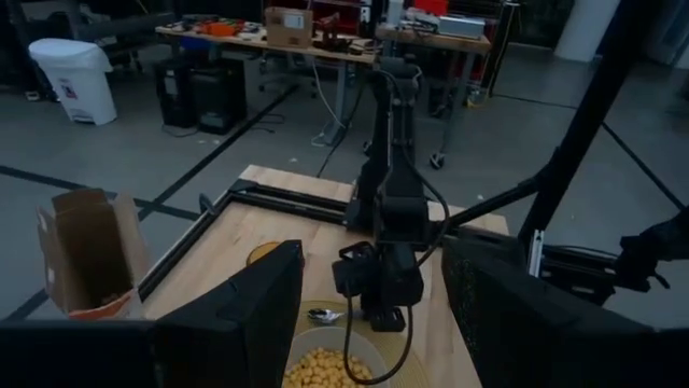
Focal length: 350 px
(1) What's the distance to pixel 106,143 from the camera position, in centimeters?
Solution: 277.7 cm
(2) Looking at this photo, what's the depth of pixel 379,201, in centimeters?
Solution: 52.1 cm
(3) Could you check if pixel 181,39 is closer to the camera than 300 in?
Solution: Yep
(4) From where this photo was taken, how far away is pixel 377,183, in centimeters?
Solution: 77.1 cm
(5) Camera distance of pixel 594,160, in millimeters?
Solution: 3353 mm
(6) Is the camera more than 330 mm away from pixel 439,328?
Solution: Yep
